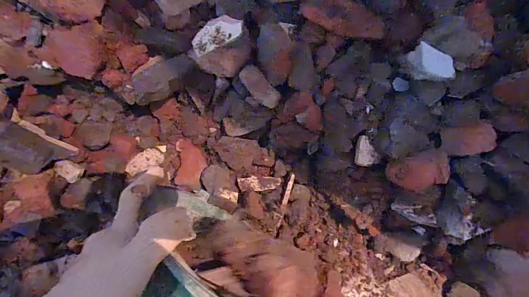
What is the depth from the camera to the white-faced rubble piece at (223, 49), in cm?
44.1
